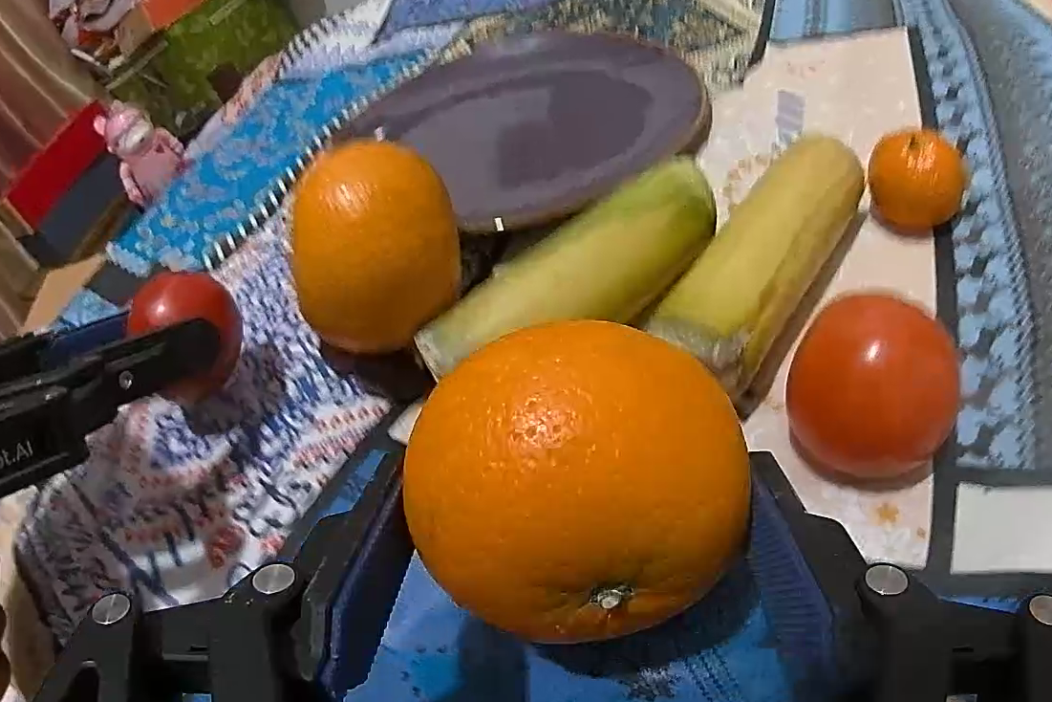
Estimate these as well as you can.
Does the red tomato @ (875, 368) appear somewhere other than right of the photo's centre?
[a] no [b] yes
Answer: [a]
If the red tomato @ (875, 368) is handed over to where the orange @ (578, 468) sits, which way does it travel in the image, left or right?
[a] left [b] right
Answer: [a]
